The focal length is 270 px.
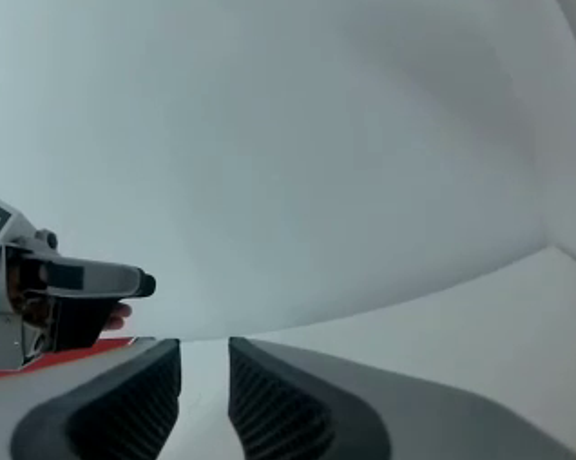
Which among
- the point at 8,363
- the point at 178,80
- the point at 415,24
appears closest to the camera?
the point at 8,363

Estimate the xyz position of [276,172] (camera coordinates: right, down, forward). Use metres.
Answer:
(-0.017, -0.090, 0.436)

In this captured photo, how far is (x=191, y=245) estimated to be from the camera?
0.504 meters

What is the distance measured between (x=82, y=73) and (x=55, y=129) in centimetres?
17.0

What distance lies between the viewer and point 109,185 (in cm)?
49.6

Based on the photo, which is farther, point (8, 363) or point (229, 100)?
point (229, 100)

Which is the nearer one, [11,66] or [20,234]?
[20,234]

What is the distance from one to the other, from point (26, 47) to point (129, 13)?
1.280 ft

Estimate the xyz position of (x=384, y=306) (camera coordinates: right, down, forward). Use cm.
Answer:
(16.7, 12.9, 47.5)

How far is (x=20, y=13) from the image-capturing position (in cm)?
37.5

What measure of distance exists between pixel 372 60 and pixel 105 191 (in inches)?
22.12

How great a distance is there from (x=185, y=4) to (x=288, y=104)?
25.8cm

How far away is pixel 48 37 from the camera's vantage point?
1.299ft

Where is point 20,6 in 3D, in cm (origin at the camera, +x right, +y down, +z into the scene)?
(-67.9, -63.2, 36.7)

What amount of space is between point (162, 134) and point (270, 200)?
0.765 ft

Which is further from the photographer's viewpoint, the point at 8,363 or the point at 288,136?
the point at 288,136

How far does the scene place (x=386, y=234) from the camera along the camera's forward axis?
438 mm

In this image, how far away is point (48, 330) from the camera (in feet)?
0.562

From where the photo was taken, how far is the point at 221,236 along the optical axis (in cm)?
48.7

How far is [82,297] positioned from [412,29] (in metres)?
0.507

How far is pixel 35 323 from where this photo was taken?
16.2 cm

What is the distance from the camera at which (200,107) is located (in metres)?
0.418

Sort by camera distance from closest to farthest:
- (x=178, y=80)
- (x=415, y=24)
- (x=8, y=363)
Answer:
1. (x=8, y=363)
2. (x=415, y=24)
3. (x=178, y=80)
